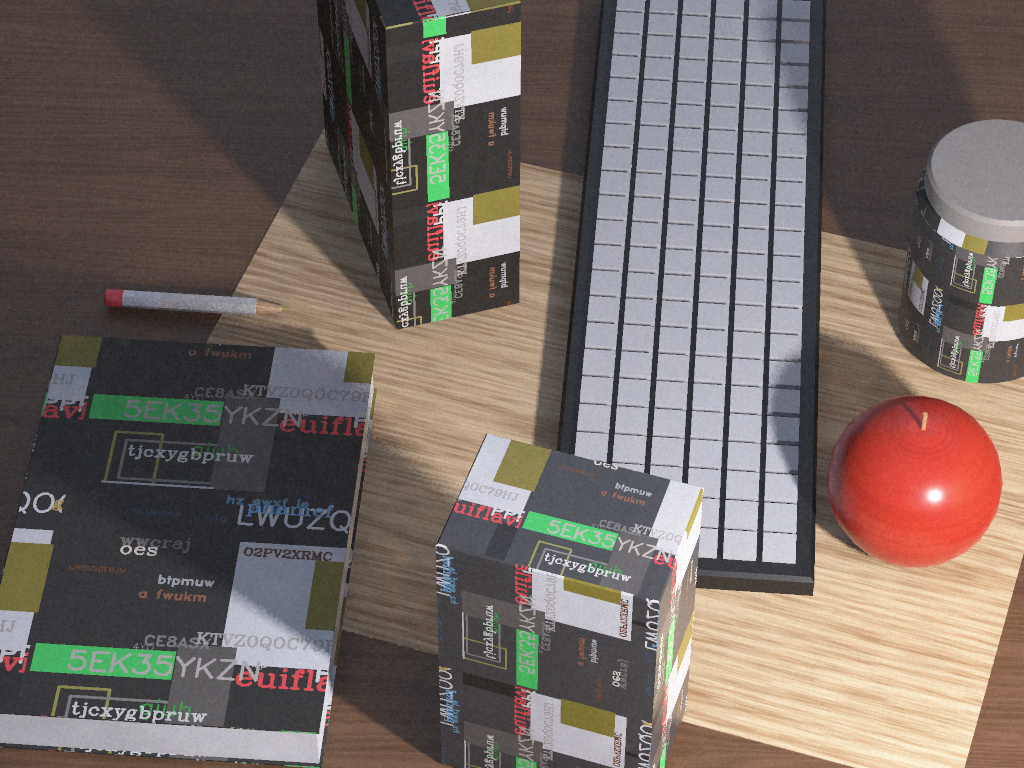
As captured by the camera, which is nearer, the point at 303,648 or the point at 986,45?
the point at 303,648

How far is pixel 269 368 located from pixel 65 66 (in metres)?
0.29

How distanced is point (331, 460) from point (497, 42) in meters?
0.22

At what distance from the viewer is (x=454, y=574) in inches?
49.26

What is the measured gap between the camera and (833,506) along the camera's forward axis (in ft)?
4.66

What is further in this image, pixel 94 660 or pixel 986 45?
pixel 986 45

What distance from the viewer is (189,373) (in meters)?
1.49

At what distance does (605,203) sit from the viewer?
1.58m

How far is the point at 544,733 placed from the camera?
131.4 centimetres

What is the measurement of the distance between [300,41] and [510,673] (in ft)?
1.76

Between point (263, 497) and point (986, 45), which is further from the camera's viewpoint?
point (986, 45)

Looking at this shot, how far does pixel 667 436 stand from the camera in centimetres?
147.6

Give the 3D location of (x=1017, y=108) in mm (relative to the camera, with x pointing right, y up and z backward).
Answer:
(286, 156, -1663)

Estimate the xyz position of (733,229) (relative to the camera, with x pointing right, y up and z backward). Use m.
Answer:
(0.119, 0.083, -1.576)

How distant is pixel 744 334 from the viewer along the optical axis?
59.84 inches

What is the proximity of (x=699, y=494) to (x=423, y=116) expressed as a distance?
28.1 centimetres

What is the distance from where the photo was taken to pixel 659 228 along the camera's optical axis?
5.158ft
